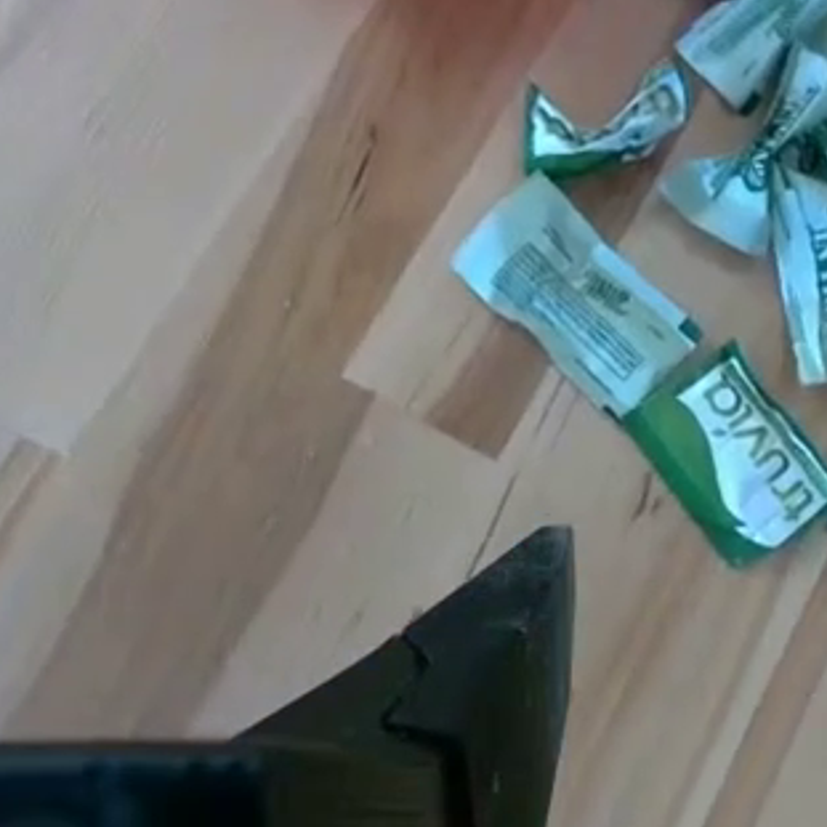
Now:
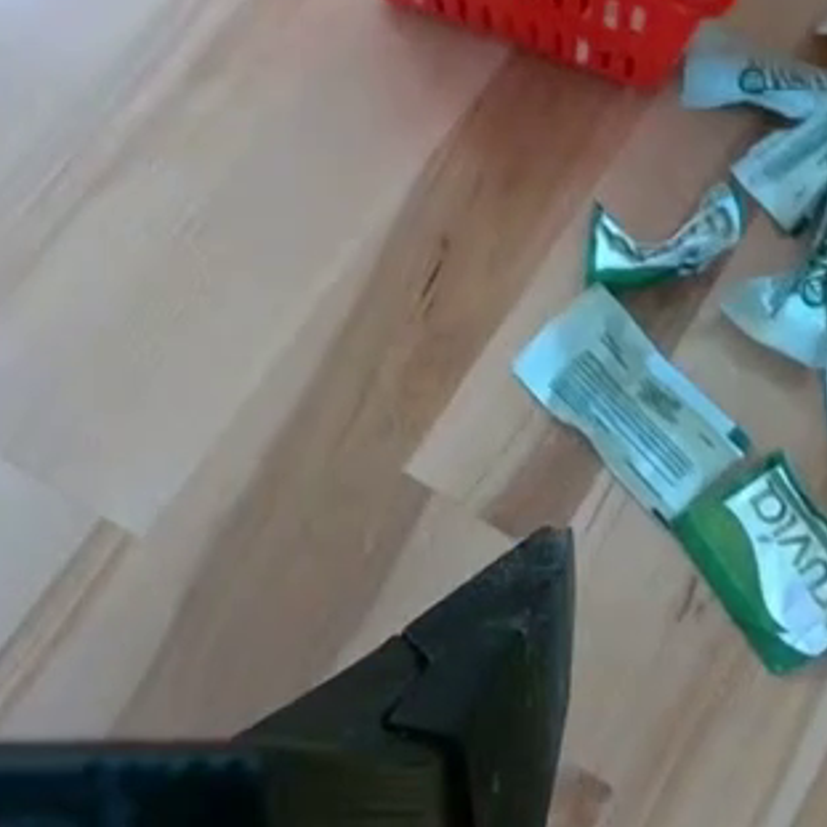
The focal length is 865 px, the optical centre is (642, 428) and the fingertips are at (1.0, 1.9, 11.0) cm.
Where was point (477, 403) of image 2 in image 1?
[416, 301]
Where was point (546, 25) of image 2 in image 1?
out of view
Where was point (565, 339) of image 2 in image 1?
[505, 231]
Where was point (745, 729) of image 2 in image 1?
[705, 629]
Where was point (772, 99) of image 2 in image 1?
out of view
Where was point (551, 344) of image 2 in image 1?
[491, 237]
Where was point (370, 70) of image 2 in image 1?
out of view
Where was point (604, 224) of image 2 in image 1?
[541, 107]
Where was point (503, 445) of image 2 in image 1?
[446, 345]
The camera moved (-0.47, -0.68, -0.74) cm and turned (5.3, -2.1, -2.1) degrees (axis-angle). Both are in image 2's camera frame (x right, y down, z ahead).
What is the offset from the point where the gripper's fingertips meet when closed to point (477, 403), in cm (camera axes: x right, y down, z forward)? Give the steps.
In image 1: (416, 301)
Lens distortion: small
Corrected for the turn = (416, 301) rotated by (-5.3, 2.1, 2.1) degrees = (455, 375)
Shift in y = 375 − 403 = -28 px
Pixels from centre = 375 − 428 = -53 px
Depth = (focal length × move down − pixels from centre × move ahead) ÷ shift = (865 × (-0.68) − (-53) × (-0.74)) ÷ (-28) = (-588.2 − 39.22) ÷ (-28) = -627.42 ÷ (-28) = 22.4 cm
Right of the camera = (x − centre x) × depth ÷ focal length = (477 − 642) × 22.4 ÷ 865 = -4.3 cm
Down from the camera = (y − centre y) × depth ÷ focal length = (403 − 428) × 22.4 ÷ 865 = -0.6 cm
Offset = (right, down, depth) − fingertips = (-4.3, -0.6, 22.4) − (1.0, 1.9, 11.0) = (-5.3, -2.5, 11.4) cm
Would closing now pinch that exact spot? no
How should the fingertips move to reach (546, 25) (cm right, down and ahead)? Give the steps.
In image 1: out of view, so can't triangulate
Depth ≈ 23.6 cm
Right of the camera = (x − centre x) × depth ÷ focal length = (546 − 642) × 23.6 ÷ 865 = -2.6 cm
Down from the camera = (y − centre y) × depth ÷ focal length = (25 − 428) × 23.6 ÷ 865 = -11.0 cm
Offset = (right, down, depth) − fingertips = (-2.6, -11.0, 23.6) − (1.0, 1.9, 11.0) = (-3.6, -12.9, 12.6) cm
Would closing now pinch that exact spot? no
